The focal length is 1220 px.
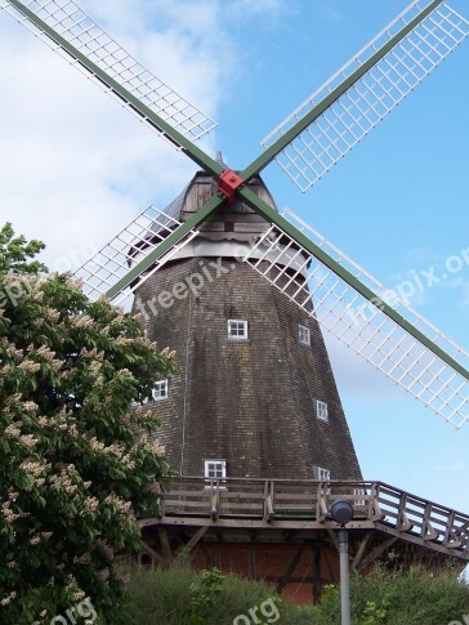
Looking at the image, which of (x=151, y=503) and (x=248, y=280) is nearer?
(x=151, y=503)

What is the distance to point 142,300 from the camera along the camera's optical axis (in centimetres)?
3029

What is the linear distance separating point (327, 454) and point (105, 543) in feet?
33.9

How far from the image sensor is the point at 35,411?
17628 mm

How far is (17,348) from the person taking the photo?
61.6 feet

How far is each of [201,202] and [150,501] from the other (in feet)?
35.8

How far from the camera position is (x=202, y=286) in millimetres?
28789

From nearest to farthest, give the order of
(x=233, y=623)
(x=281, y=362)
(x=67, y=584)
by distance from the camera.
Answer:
(x=67, y=584), (x=233, y=623), (x=281, y=362)

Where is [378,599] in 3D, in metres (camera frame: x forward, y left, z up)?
(24.11, -2.84, -5.68)

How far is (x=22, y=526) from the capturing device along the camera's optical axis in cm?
1749

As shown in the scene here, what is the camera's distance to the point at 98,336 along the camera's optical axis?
19366 millimetres

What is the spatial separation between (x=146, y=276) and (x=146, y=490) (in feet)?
29.4

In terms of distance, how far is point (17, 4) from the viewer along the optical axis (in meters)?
29.1

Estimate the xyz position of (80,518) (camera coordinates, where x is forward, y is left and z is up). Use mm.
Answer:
(17849, 2251, -3014)

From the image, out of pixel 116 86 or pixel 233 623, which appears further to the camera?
pixel 116 86

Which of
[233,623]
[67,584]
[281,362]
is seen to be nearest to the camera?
[67,584]

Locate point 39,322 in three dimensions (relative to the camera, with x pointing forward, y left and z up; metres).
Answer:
(18.61, 2.97, -0.16)

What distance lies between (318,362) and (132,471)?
11685 millimetres

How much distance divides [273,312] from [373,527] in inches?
226

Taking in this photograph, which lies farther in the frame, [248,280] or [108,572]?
[248,280]

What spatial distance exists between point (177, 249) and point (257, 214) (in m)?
2.07

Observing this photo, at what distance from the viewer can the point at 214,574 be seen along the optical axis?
23.4 meters

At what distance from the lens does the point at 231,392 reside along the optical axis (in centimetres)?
2741
